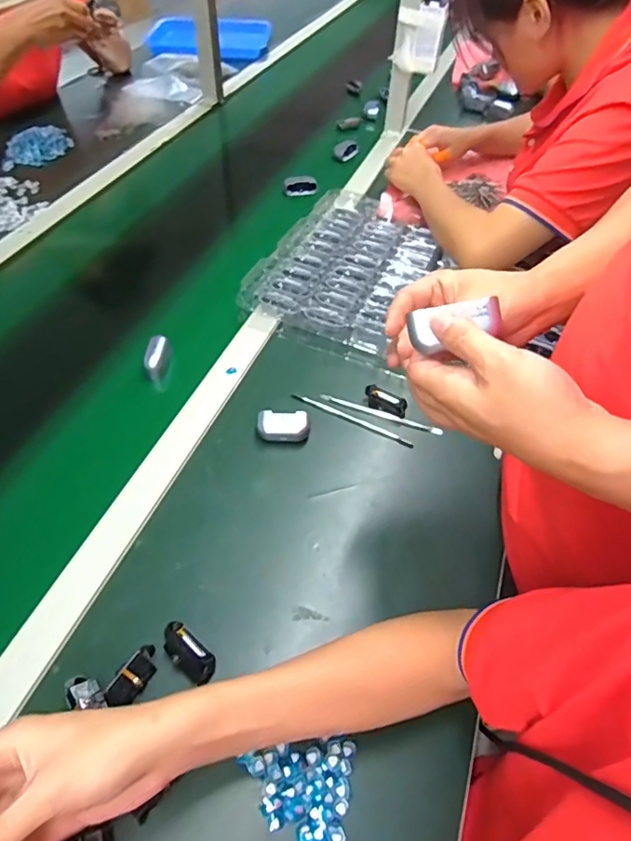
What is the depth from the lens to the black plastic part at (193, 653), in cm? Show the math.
Edge pixels: (164, 629), (211, 678)
Actual size parallel to the image plane ≈ 5.7 cm
Size in pixels = √((211 - 164)² + (678 - 629)²) = 68 px
Focal length ≈ 530 px
Distance = focal length · actual size / size in pixels = 530 · 5.7 / 68 = 44.4 cm
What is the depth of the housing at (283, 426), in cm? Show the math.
Edge pixels: (256, 426), (309, 427)
Actual size parallel to the image plane ≈ 6.1 cm
Size in pixels = √((309 - 256)² + (427 - 426)²) = 53 px
Distance = focal length · actual size / size in pixels = 530 · 6.1 / 53 = 61.0 cm
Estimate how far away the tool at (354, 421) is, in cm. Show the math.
Edge pixels: (293, 395), (413, 445)
Actual size parallel to the image plane ≈ 15.4 cm
Size in pixels = √((413 - 293)² + (445 - 395)²) = 130 px
Distance = focal length · actual size / size in pixels = 530 · 15.4 / 130 = 62.8 cm
